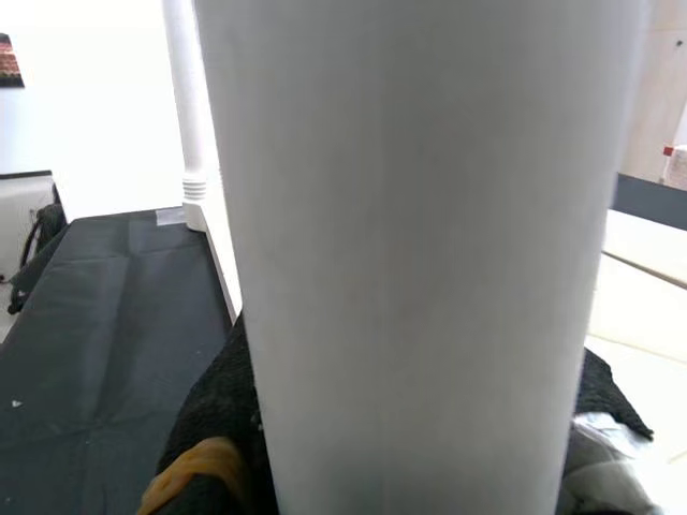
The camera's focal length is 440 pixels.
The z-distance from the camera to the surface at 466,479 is 6 centimeters.
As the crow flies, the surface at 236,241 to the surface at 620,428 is 6 centimeters.
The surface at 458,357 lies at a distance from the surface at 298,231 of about 2 centimeters.
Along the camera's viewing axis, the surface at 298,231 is 5 centimeters out.
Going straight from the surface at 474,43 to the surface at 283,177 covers 2 centimeters.
